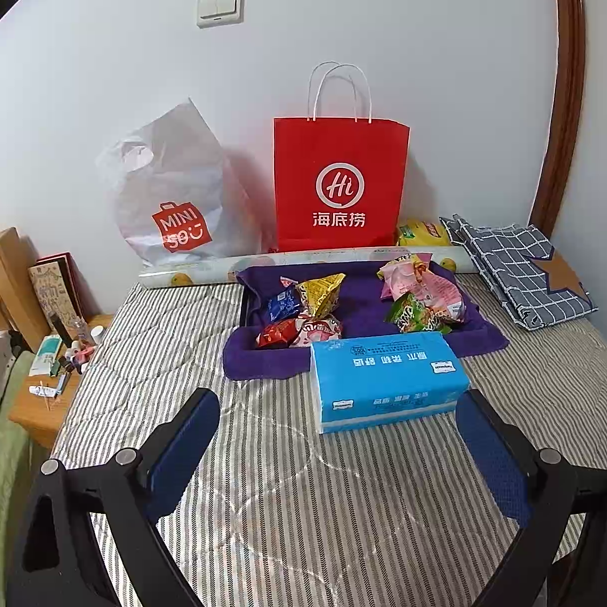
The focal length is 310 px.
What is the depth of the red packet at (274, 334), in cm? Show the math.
Physical span ≈ 5.4 cm
Edges: (256, 339), (297, 330)
Span in the image = √((297 - 256)² + (339 - 330)²) = 42 px
Distance from the camera = focal length · physical span / span in the image = 310 · 5.4 / 42 = 39.9 cm
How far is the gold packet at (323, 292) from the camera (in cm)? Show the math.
Physical span ≈ 5.1 cm
Edges: (320, 278), (329, 315)
Span in the image = √((329 - 320)² + (315 - 278)²) = 38 px
Distance from the camera = focal length · physical span / span in the image = 310 · 5.1 / 38 = 41.6 cm
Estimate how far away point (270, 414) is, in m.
0.31
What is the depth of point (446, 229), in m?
0.66
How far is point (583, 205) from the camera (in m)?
0.55
